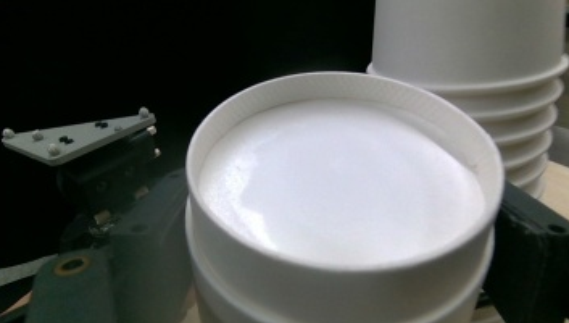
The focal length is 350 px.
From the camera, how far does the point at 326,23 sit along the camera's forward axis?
3.016 ft

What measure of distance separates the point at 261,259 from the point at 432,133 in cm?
5.6

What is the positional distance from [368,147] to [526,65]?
0.09 metres

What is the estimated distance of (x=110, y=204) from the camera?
0.22 m

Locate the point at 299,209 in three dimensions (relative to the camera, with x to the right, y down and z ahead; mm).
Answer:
(3, 10, 71)

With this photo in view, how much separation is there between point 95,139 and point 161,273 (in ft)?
0.55

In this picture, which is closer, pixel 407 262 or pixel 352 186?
pixel 407 262

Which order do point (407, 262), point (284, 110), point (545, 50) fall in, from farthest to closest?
point (545, 50) → point (284, 110) → point (407, 262)

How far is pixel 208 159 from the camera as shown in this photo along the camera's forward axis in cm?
8.2

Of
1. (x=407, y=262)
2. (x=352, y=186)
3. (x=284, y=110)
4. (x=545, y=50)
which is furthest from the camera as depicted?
(x=545, y=50)

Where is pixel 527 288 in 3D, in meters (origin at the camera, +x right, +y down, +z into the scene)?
(0.052, 0.027, 0.072)

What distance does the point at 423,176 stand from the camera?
76mm

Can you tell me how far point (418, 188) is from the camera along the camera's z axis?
74 millimetres

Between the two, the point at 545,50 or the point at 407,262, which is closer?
the point at 407,262

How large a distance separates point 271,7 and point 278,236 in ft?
2.89

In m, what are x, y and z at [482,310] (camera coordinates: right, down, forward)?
(0.109, 0.082, 0.187)

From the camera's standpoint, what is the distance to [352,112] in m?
0.09

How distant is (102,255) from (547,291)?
0.298 feet

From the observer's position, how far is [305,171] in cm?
7.8

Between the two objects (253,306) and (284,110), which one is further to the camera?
(284,110)

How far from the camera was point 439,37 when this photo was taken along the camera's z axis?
0.14 m

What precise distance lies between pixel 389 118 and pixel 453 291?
4.6 cm

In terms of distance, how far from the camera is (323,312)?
57 mm
